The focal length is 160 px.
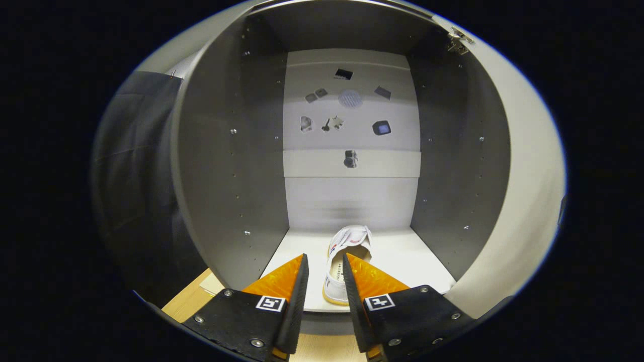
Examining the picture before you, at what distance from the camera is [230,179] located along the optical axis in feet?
0.616

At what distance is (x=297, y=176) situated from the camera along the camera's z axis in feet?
1.311

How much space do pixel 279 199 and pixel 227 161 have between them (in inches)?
7.94

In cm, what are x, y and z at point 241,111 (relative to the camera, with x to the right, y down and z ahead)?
(-12.2, -12.7, 19.4)

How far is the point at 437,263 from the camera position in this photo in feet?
0.786

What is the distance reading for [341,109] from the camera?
0.361 m

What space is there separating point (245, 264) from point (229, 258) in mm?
44

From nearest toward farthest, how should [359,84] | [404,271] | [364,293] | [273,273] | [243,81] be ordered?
[364,293], [273,273], [243,81], [404,271], [359,84]

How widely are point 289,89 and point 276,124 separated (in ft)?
0.436

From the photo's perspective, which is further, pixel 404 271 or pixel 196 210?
pixel 404 271

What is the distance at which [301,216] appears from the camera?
42.6 centimetres

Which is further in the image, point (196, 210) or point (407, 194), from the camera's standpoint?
point (407, 194)

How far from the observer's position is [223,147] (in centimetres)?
16.8

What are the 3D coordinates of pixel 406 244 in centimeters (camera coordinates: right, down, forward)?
(18.9, 15.2, 33.1)

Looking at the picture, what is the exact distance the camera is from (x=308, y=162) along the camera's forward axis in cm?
39.0

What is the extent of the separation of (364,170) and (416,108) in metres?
0.243

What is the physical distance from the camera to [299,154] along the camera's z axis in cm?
38.7

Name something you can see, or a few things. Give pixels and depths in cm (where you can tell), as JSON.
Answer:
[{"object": "white shoe", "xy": [346, 247]}, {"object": "pale crossbar", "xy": [311, 164], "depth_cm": 39.1}, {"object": "light wooden floor", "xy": [189, 299]}, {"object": "hinge", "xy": [458, 43]}, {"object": "shoe cabinet", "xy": [226, 166], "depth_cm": 17.8}]
